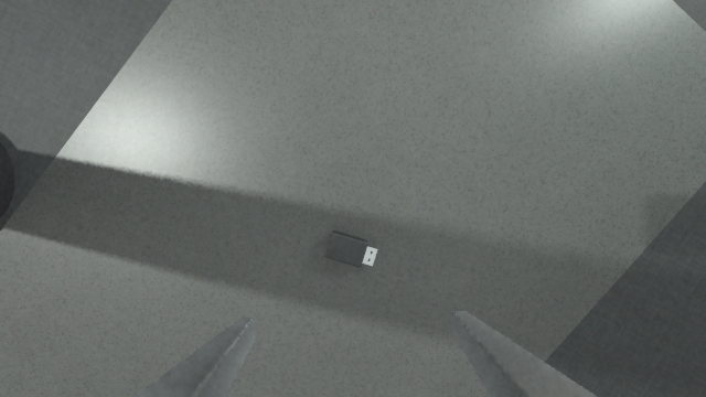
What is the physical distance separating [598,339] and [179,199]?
36.0 cm

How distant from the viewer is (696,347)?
0.263m

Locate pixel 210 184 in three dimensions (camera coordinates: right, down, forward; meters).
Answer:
(-0.111, -0.011, 0.244)

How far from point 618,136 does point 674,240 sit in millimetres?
99

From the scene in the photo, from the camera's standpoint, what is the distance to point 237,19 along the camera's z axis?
234 mm

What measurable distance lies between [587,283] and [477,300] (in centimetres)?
9.2

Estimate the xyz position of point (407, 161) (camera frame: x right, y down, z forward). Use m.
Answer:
(0.043, -0.029, 0.246)

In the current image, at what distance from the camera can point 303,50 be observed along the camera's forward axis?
237 mm

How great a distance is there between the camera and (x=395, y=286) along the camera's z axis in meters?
0.254

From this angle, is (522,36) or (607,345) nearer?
(522,36)

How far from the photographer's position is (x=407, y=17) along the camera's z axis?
237 millimetres

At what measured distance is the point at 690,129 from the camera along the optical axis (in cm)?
24.8

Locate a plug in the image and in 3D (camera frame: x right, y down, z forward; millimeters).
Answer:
(350, 249), at (-2, 39, 240)

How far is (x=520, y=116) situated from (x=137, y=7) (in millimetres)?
301

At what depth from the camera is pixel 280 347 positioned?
0.257 metres

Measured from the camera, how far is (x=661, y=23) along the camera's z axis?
0.240 metres

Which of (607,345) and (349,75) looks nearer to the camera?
(349,75)
